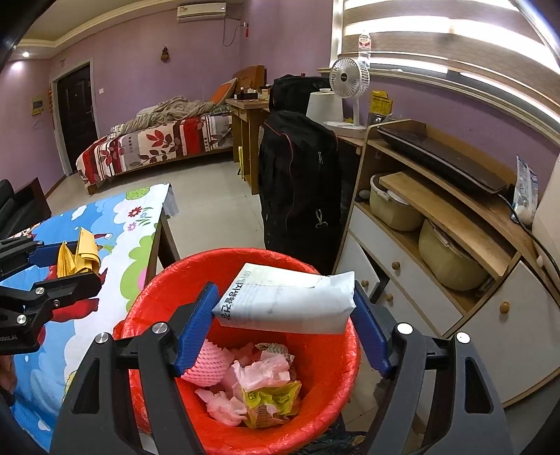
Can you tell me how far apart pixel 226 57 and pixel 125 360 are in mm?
3945

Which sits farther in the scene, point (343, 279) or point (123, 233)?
point (123, 233)

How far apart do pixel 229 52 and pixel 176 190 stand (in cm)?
266.9

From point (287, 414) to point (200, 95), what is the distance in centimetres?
386.8

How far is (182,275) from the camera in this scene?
0.268 metres

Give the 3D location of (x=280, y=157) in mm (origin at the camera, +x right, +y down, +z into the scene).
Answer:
(-5, -248, 701)

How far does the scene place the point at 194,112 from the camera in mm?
2339

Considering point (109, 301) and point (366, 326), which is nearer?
point (366, 326)

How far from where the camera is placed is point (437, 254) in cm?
38.0

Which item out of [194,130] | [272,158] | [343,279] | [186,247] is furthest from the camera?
[194,130]

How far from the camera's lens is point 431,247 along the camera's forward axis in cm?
40.3

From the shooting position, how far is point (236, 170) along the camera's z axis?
2092mm

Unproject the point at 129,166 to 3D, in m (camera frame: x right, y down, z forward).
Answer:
(-1.641, -0.699, 1.817)

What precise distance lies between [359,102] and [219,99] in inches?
96.29

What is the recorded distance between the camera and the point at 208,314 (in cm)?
9.6

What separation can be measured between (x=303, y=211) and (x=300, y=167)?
0.158 m

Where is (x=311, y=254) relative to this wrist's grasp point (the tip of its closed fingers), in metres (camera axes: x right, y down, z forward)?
(0.116, 0.055, 0.715)

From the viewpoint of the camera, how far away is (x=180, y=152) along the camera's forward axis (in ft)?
6.524

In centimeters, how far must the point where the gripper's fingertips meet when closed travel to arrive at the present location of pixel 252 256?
16.4

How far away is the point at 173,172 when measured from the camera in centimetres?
208.7

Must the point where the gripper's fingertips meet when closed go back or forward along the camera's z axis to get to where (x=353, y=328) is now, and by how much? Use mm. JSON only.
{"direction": "forward", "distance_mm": 65}

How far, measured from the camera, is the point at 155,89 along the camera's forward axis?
8.170ft

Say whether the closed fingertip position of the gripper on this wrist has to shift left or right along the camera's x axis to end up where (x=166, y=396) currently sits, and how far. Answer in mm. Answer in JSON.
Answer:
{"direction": "left", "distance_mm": 33}

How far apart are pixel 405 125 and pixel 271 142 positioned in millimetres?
474

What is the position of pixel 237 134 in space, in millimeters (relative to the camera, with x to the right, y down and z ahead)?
(-459, -1007, 2053)

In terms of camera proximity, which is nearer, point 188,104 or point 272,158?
point 272,158

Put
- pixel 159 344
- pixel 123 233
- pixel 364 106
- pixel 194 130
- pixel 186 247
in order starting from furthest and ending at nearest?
pixel 194 130 → pixel 186 247 → pixel 364 106 → pixel 123 233 → pixel 159 344
